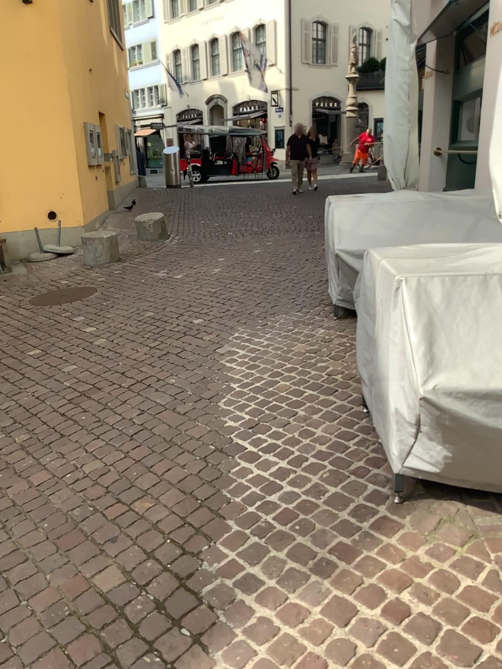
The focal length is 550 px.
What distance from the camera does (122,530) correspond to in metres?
2.30

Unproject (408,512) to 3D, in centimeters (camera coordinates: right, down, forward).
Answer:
(63, 74, 221)

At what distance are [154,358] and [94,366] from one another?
46cm

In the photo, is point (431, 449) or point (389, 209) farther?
point (389, 209)

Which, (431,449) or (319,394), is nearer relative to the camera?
(431,449)

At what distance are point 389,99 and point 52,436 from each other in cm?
380

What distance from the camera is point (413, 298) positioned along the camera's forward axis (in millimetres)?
2051

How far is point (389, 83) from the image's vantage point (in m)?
4.68

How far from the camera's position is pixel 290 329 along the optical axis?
441 cm

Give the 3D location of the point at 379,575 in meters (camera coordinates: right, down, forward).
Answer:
(0.45, 0.86, 1.91)

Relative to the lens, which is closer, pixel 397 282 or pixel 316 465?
pixel 397 282

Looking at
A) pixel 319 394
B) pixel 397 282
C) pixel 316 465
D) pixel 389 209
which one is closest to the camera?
pixel 397 282

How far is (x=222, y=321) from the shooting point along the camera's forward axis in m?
4.77

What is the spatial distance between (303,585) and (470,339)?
1.03 m

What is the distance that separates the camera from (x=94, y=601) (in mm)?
1948

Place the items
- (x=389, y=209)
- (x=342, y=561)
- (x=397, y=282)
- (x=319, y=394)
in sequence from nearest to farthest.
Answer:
(x=342, y=561), (x=397, y=282), (x=319, y=394), (x=389, y=209)

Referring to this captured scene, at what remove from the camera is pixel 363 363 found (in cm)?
273

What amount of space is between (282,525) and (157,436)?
3.48 feet

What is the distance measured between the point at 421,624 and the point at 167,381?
7.74 ft

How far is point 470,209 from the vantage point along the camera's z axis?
429cm

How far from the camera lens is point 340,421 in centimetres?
297

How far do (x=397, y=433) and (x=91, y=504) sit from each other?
54.9 inches

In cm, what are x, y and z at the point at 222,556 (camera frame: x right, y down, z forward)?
(-10, 87, 208)
